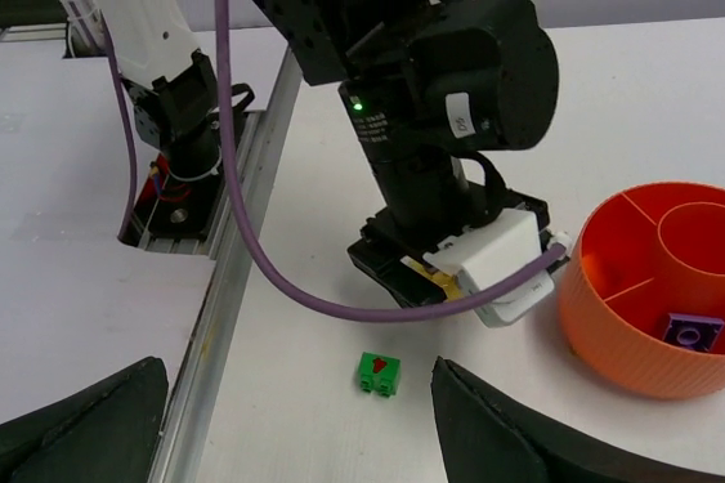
(1) If a line-scan sensor read this frame column by column starting from the left edge, which would it capture first, the purple lego at 689,332 or the green lego at 377,369?
Options: the purple lego | the green lego
Solution: the green lego
(2) If the purple lego at 689,332 rolls and bumps the green lego at 377,369, does the green lego at 377,369 get pushed left or right as the camera sees it?
Options: left | right
Solution: left
